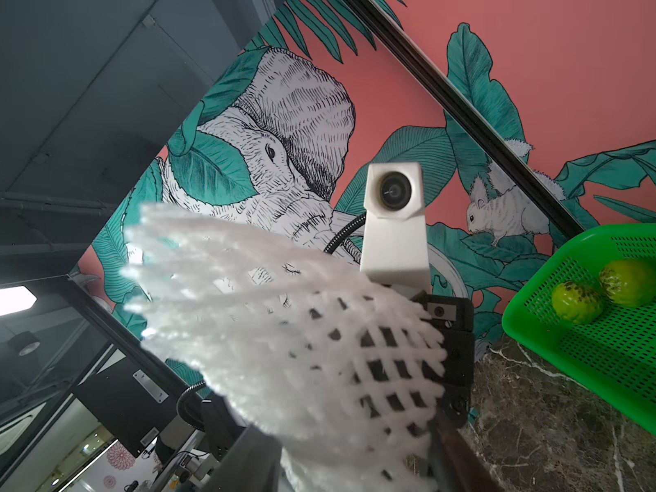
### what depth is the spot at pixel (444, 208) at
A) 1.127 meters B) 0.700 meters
B

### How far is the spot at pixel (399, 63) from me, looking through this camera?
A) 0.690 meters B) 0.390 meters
A

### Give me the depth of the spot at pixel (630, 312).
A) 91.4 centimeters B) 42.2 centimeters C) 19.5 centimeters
B

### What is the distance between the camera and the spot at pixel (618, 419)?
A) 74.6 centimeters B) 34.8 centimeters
B

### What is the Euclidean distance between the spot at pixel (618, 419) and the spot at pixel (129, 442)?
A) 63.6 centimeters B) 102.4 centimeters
B

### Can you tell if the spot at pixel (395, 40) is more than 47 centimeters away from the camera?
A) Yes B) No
A

